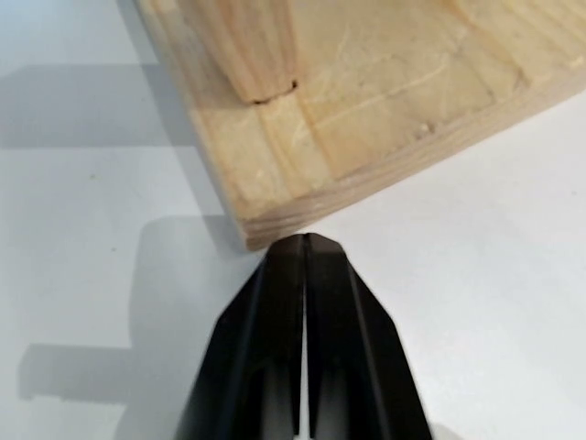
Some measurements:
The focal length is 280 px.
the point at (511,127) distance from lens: 113 mm
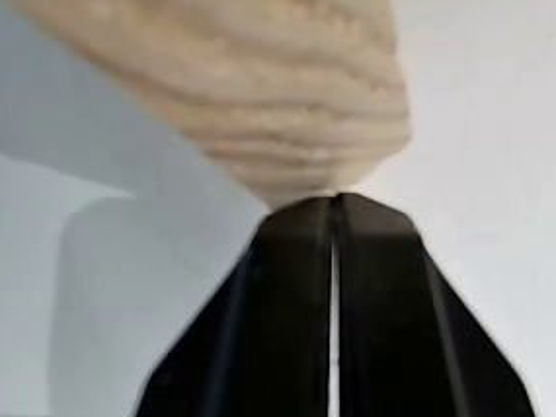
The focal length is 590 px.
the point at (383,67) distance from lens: 83 mm
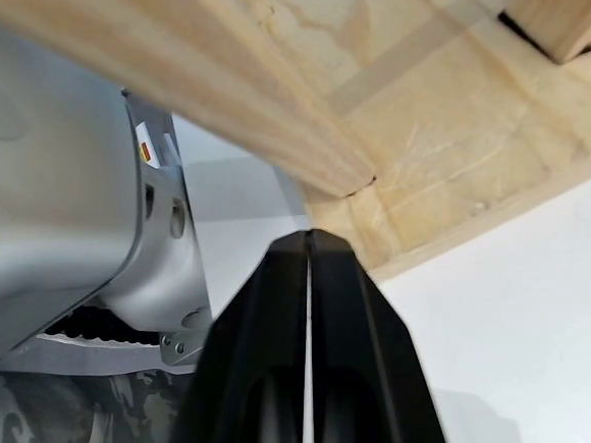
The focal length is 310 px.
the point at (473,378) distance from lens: 114 mm
